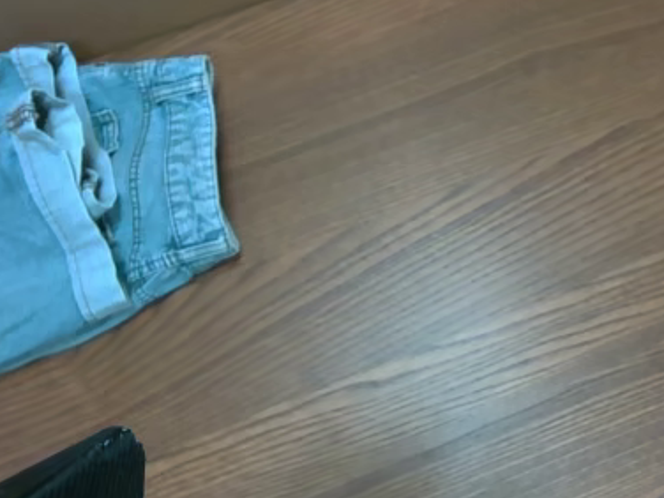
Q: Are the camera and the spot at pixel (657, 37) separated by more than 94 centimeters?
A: No
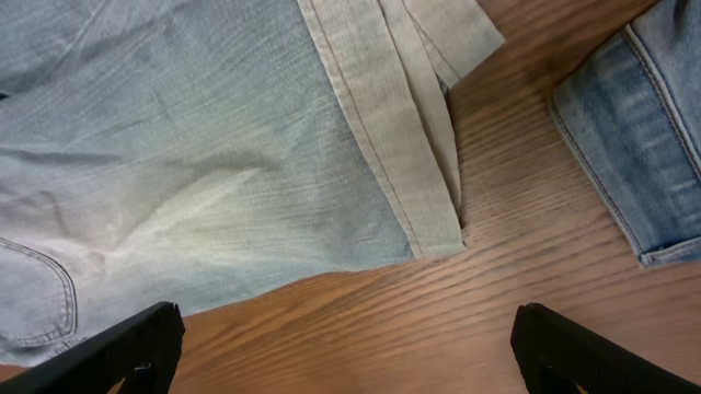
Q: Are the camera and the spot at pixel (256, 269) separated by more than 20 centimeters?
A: Yes
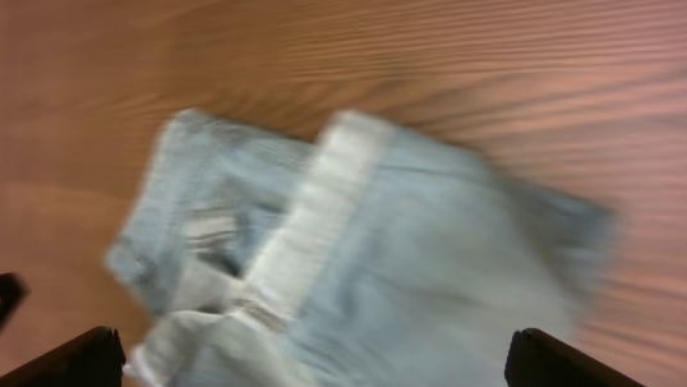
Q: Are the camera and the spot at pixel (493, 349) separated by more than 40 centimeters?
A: No
